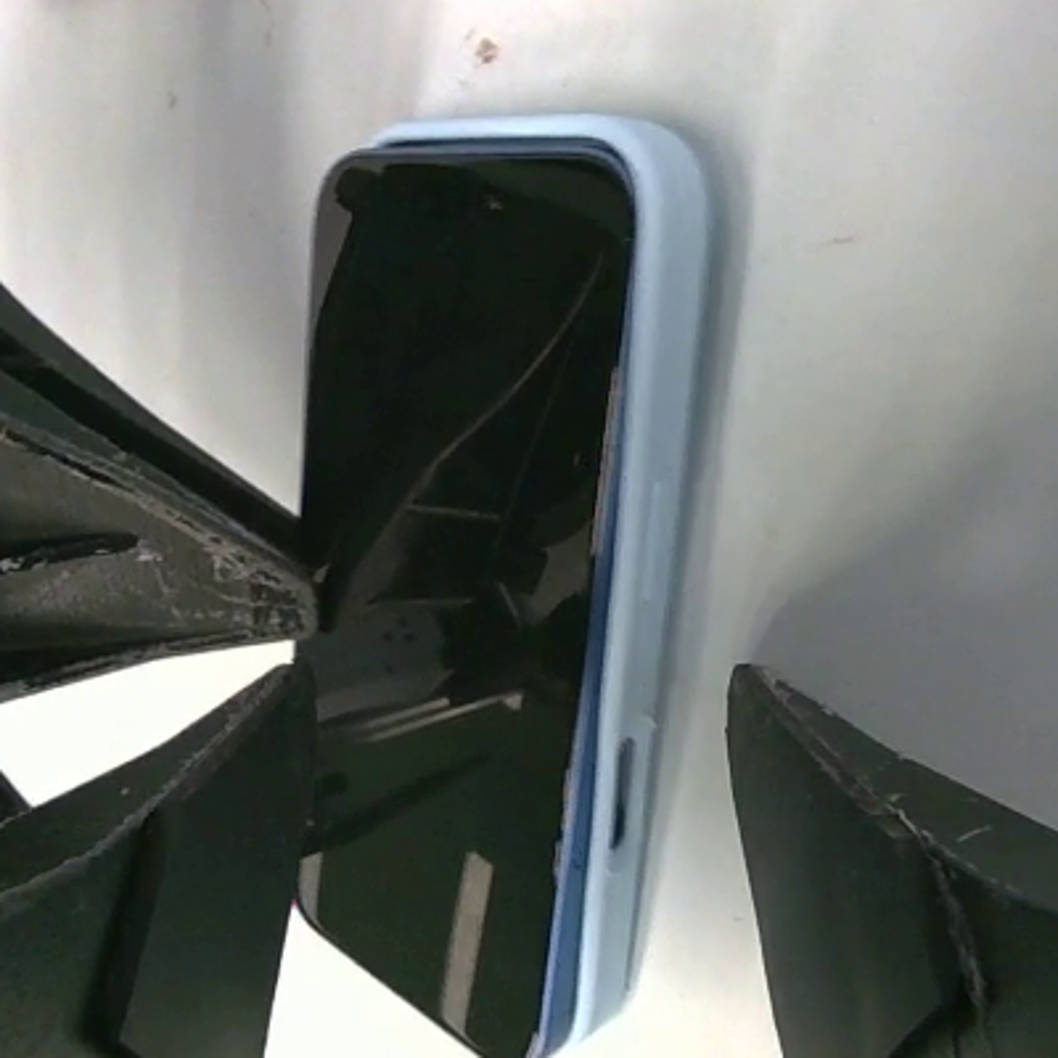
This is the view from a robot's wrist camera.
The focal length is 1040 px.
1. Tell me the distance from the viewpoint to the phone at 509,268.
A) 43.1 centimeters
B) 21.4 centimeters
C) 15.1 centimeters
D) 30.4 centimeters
C) 15.1 centimeters
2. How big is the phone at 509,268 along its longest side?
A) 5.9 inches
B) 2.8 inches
A) 5.9 inches
